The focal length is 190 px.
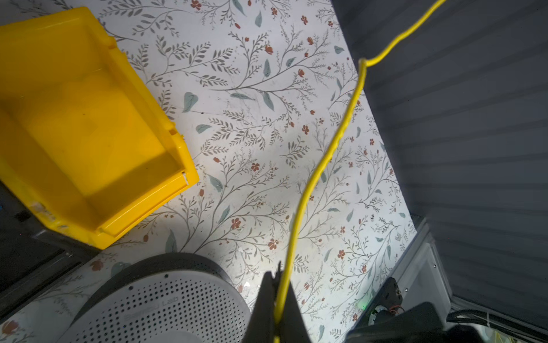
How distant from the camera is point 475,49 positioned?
1.149ft

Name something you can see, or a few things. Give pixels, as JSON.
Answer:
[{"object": "cable", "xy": [327, 156]}]

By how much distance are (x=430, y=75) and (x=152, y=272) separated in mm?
604

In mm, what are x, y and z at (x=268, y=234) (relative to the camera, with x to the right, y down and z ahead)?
(-10, 99, 329)

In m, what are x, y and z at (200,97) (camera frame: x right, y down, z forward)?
(-0.110, -0.103, 0.292)

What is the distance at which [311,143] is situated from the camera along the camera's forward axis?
15.15 inches

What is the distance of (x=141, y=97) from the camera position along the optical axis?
198mm

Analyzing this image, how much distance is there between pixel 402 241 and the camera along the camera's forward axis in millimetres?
502

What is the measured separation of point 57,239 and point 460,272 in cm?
86.1

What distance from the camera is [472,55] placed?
356 millimetres

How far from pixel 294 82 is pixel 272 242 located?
0.914ft

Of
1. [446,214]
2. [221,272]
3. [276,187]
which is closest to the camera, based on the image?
[221,272]

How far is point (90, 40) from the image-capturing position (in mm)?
192

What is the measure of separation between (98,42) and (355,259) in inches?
20.02

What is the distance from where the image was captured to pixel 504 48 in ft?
1.064

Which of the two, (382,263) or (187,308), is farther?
(382,263)

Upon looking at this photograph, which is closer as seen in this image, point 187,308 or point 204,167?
point 187,308

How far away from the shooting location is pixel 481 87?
14.35 inches
